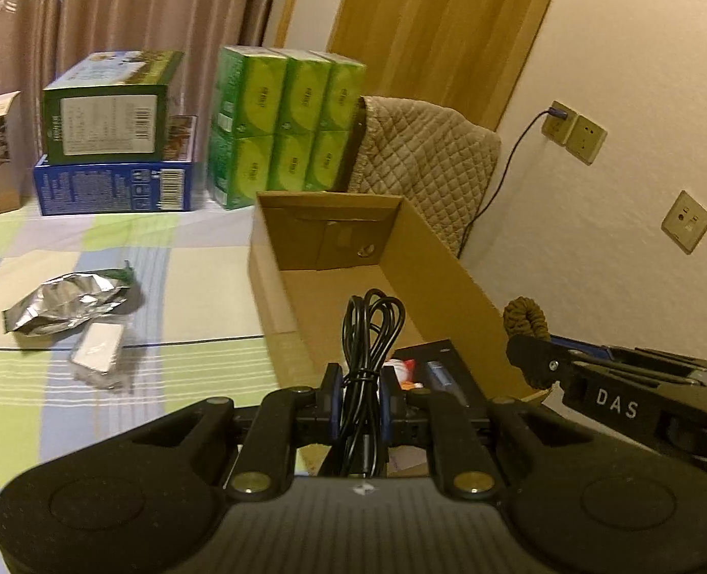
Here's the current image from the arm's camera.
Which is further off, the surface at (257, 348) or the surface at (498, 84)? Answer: the surface at (498, 84)
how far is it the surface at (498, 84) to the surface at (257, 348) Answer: 83.5 cm
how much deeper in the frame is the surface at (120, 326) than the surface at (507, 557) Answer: 30.3 cm
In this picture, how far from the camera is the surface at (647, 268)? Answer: 57.9 cm
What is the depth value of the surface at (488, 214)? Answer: 97.9 cm
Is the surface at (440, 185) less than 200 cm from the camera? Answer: yes
